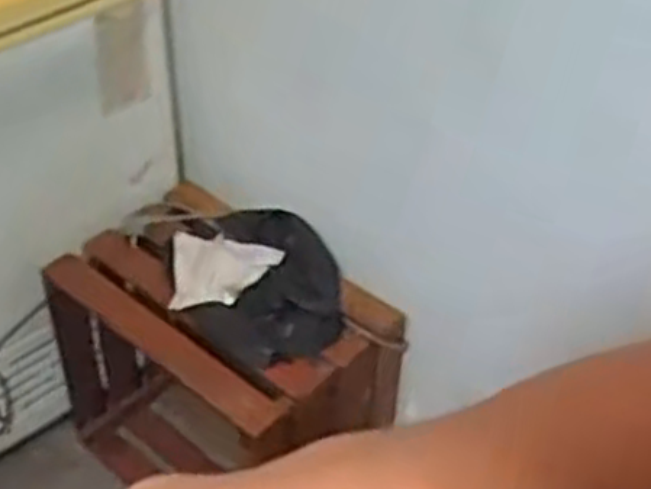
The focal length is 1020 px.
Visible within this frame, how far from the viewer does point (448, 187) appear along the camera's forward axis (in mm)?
1547

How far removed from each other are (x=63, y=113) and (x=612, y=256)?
835 millimetres

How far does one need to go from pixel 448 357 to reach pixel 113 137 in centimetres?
63.0

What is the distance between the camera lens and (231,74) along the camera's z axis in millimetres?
1763

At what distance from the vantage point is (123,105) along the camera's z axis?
1545 millimetres

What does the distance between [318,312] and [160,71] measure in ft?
1.54

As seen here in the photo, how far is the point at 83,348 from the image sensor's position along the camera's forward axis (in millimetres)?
1656

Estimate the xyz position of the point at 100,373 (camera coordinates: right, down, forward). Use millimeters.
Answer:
(-381, 219, 1702)

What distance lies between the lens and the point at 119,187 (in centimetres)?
161.7

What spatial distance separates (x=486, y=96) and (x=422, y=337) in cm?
40.7

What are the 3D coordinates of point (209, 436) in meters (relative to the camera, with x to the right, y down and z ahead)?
(-0.205, 0.337, 1.780)

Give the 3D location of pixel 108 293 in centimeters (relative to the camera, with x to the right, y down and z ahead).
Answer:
(-31.3, 7.1, 145.0)

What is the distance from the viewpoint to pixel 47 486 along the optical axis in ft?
5.68

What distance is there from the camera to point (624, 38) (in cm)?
123.3

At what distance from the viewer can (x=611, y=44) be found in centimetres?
124.5

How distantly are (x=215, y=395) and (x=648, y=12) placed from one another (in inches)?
27.44

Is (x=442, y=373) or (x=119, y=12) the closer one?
(x=119, y=12)

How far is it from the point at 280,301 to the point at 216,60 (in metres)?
0.53

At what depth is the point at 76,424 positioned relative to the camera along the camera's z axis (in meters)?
1.74

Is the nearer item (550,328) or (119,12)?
(119,12)

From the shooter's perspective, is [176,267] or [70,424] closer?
[176,267]
